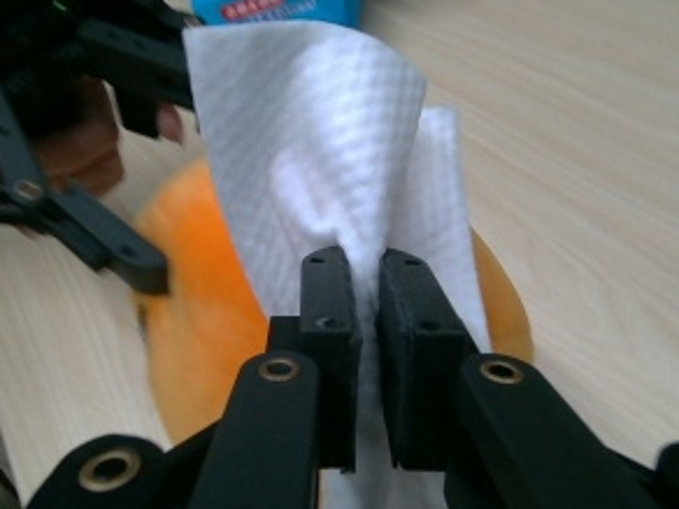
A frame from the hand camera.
> Find the depth of the point at (82,108).
Roughly 19.9cm
> Distance of the point at (338,208) from the lens?
Roughly 11.4cm
> Based on this photo, what's the distance between the point at (82,108) and the point at (338,208)?
Roughly 14.3cm
> What's the z-distance of the point at (40,182) from the camera?
Roughly 14.3cm
> Which lies at the greater depth: the point at (377,124) or the point at (519,10)?
The point at (519,10)
> From where this photo was taken, how far away is the point at (394,421)?
Roughly 8.2cm
> If I'm looking through this camera, how far away is the point at (191,252)?
Roughly 13.9cm
> Please compute the straight-line distance between the point at (394,421) and the point at (40,182).
Roughly 12.5cm
